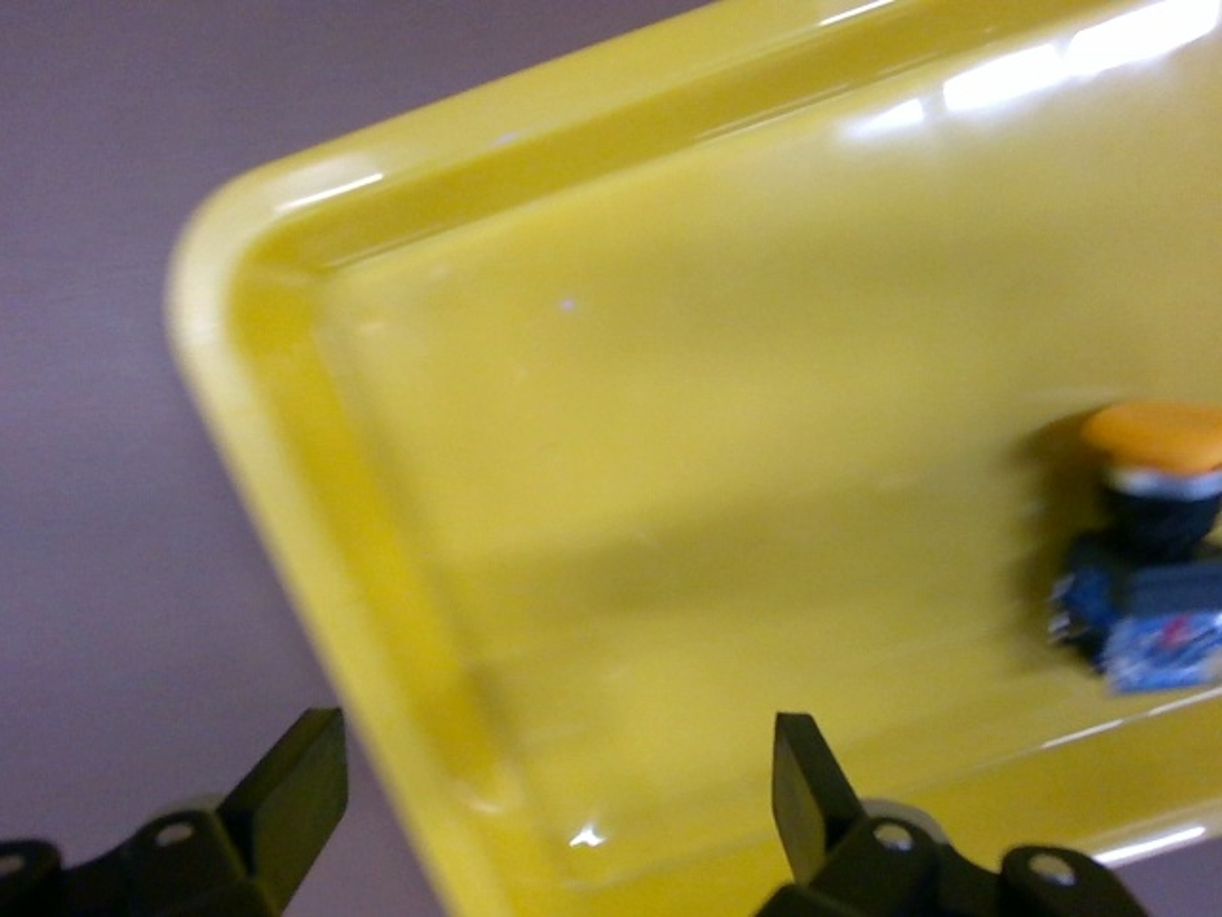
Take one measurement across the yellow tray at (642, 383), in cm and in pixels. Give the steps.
True size ≈ 24.5 cm
Edge pixels: (228, 458), (1087, 458)
Apparent size = 1087 − 228 = 859 px
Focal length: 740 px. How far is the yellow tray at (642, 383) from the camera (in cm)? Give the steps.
Distance = focal length × true size ÷ apparent size = 740 × 24.5 ÷ 859 = 21.1 cm
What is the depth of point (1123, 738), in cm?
24.9
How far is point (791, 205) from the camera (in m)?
0.20
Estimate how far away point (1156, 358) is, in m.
0.22
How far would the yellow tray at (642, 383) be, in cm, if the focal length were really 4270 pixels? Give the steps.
Distance = focal length × true size ÷ apparent size = 4270 × 24.5 ÷ 859 = 121.8 cm
